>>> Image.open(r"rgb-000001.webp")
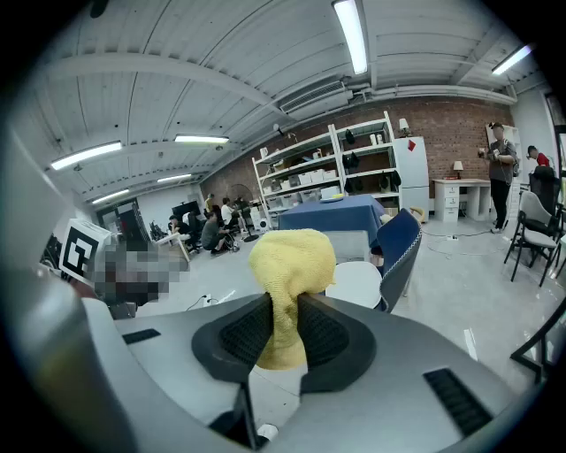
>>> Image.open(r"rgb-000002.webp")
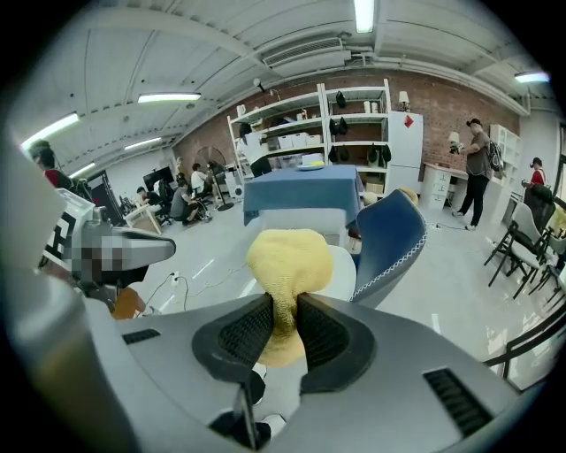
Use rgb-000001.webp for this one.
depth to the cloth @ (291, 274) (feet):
0.3
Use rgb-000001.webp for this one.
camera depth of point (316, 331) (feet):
0.3
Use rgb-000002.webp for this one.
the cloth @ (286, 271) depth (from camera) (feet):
0.3
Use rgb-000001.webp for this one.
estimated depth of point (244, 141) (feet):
11.8
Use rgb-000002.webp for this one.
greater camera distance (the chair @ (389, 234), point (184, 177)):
point (184, 177)
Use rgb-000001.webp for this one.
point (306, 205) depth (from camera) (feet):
4.5
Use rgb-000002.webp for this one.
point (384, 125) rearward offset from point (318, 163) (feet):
2.0
